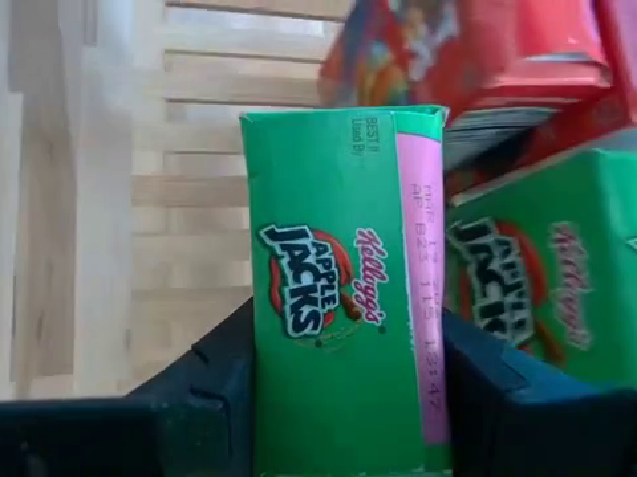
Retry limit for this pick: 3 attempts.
Along the viewing direction, how far away is the green cereal box near (345, 305)? The green cereal box near (345, 305) appears at a camera distance of 7.6 centimetres.
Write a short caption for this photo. A gripper holds a small green Apple Jacks box above a pale slatted surface, with more boxes nearby.
The spot at (297, 78) — depth? Judging by eye, the spot at (297, 78) is 23.2 centimetres from the camera.
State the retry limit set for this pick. 3 attempts
Is it the case that the spot at (1, 76) is closer to the camera than the spot at (624, 196)? no
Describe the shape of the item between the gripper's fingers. A rectangular box
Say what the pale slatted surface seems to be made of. Light-coloured wood
